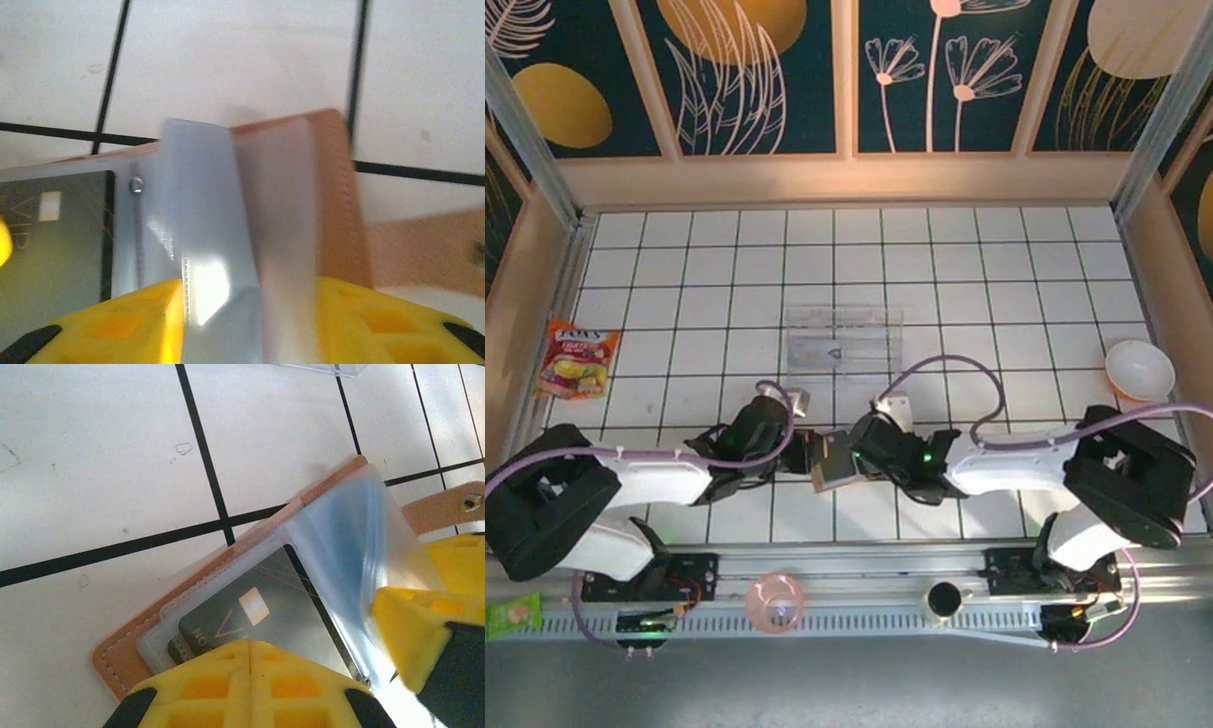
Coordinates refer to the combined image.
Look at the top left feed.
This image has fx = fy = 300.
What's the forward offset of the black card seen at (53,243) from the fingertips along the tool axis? 0.8 inches
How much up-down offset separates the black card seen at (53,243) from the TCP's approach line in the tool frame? 0.2 inches up
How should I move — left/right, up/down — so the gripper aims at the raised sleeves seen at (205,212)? 0.6 inches left and 0.8 inches up
